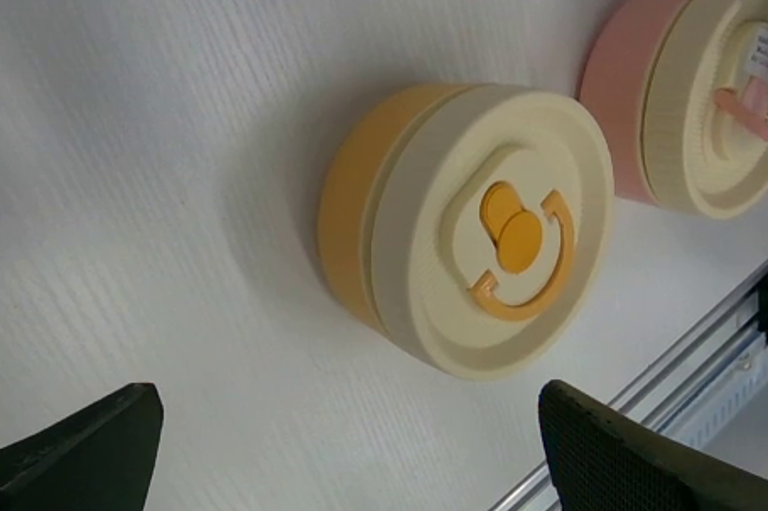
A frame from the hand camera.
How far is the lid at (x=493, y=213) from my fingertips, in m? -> My estimate: 0.120 m.
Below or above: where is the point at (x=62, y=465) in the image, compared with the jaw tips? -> In the image, the point at (x=62, y=465) is below the jaw tips.
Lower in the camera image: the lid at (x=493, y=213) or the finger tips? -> The finger tips are lower in the camera image.
